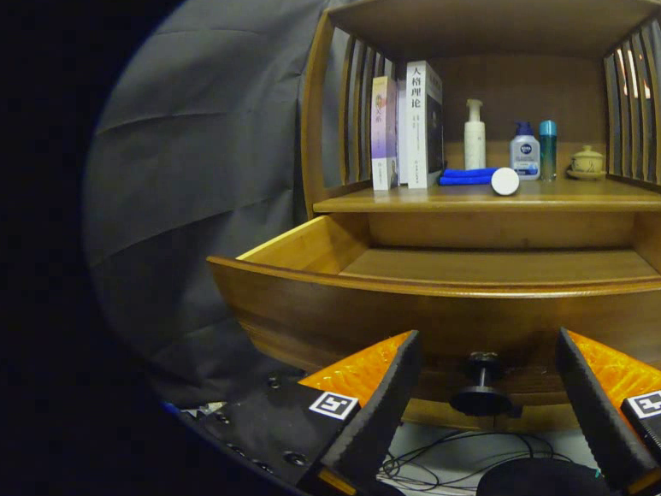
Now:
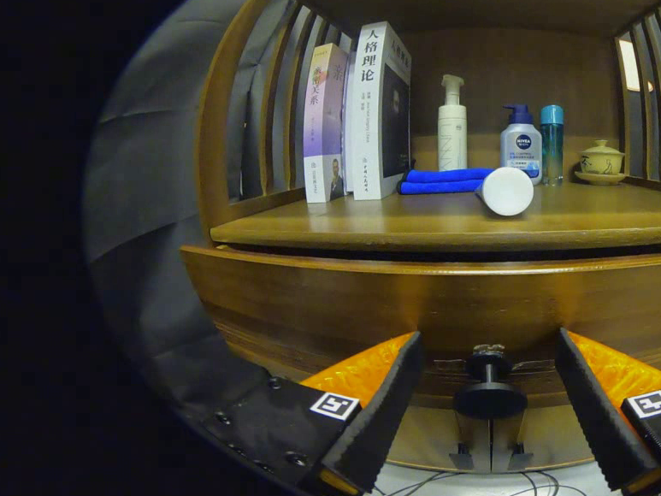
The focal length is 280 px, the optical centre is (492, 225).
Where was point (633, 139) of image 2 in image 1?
[614, 143]
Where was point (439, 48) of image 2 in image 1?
[463, 71]
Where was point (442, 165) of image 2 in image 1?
[467, 165]
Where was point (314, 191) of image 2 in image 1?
[379, 182]
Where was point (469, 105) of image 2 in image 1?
[487, 121]
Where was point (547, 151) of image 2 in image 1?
[544, 155]
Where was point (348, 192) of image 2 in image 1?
[401, 184]
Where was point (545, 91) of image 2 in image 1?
[547, 105]
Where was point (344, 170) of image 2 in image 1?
[398, 168]
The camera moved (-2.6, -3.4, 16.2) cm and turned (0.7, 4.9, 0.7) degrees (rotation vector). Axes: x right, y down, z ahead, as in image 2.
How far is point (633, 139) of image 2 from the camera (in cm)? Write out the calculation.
In image 1: (614, 143)
Lens distortion: too large to triangulate
Depth ≈ 44.4 cm
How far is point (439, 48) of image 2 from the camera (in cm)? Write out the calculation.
In image 1: (463, 71)
Lens distortion: too large to triangulate
Depth ≈ 42.7 cm
